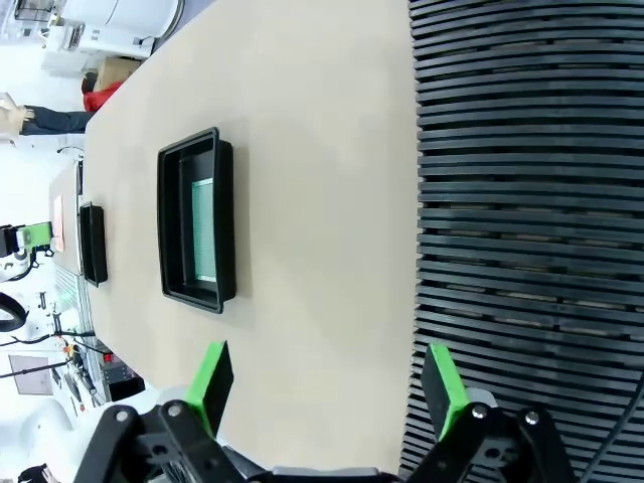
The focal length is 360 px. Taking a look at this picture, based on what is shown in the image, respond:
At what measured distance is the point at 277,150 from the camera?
0.319 meters

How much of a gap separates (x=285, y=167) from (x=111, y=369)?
195.1 centimetres

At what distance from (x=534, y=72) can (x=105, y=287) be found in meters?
0.861

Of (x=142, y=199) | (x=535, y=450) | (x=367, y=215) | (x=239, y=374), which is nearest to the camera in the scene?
(x=535, y=450)

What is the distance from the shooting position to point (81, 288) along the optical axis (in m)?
1.590

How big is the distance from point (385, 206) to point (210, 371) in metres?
0.177

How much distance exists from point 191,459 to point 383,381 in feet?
0.704

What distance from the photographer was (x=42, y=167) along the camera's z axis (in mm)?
2500

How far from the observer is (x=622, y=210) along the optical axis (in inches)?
5.36

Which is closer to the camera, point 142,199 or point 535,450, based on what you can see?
point 535,450

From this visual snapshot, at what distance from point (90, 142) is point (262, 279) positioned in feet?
2.474

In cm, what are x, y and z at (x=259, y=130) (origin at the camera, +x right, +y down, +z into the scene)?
(-6.1, -11.8, 33.4)

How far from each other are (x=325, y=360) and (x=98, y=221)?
24.87 inches

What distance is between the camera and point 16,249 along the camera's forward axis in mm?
276

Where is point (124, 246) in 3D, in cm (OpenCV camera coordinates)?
(-37.0, -1.0, 60.5)

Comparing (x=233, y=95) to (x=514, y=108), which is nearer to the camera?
(x=514, y=108)

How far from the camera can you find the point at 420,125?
8.12 inches

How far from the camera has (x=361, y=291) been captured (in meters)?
0.272

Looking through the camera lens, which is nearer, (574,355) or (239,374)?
(574,355)

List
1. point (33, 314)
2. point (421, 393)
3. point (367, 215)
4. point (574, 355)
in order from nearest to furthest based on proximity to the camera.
1. point (574, 355)
2. point (421, 393)
3. point (367, 215)
4. point (33, 314)

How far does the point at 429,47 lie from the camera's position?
194 millimetres

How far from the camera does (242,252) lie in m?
0.365

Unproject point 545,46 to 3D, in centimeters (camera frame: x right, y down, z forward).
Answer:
(12.3, -11.2, 14.7)
